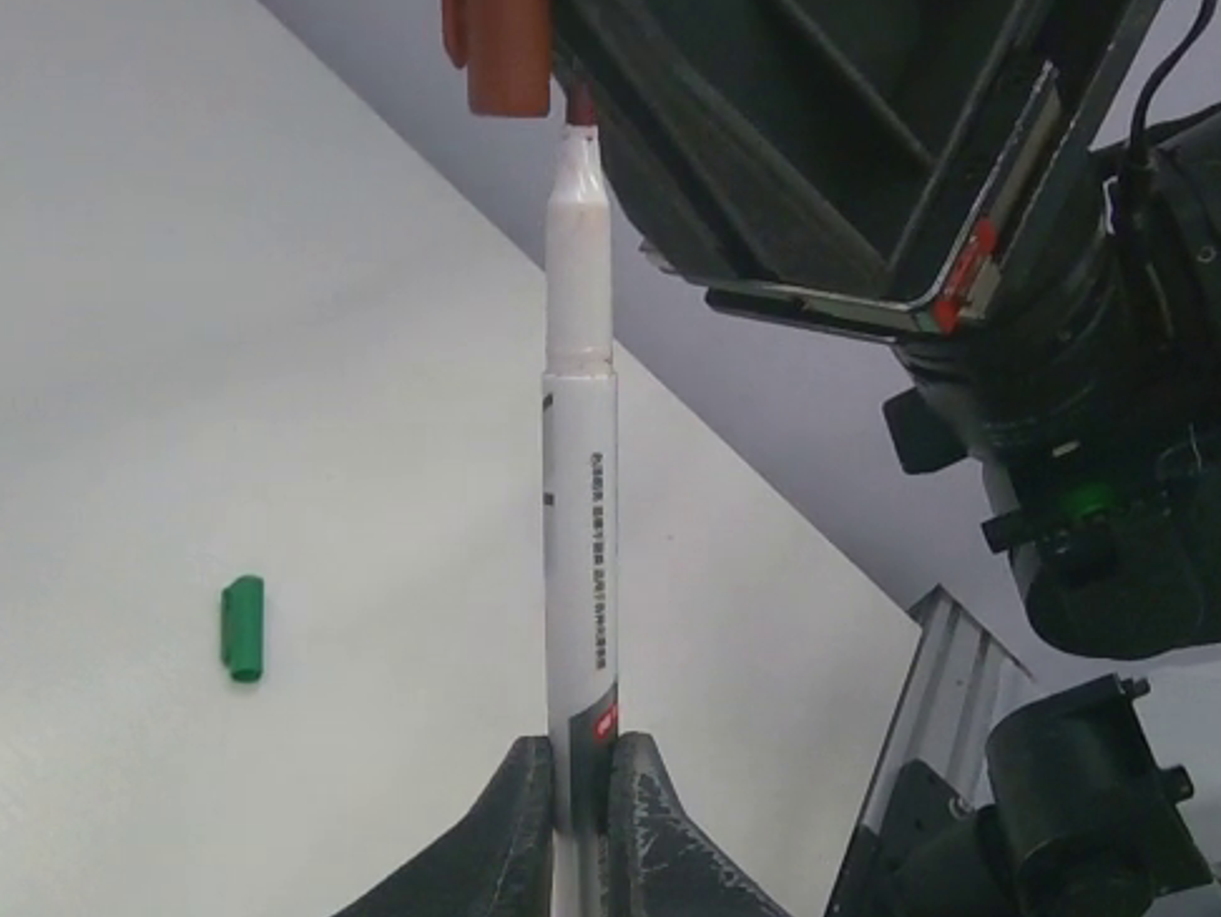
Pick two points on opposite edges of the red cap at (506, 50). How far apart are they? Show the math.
True size ≈ 1.4 cm
Opposite edges: (445, 50), (551, 50)
Apparent size = 551 − 445 = 106 px
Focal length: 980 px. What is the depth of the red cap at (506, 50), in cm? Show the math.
Distance from the camera = focal length × true size ÷ apparent size = 980 × 1.4 ÷ 106 = 12.9 cm
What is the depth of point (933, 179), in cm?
16.3
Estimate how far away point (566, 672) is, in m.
0.134
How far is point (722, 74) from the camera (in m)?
0.139
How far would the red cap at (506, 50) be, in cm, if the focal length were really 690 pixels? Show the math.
Distance from the camera = focal length × true size ÷ apparent size = 690 × 1.4 ÷ 106 = 9.1 cm
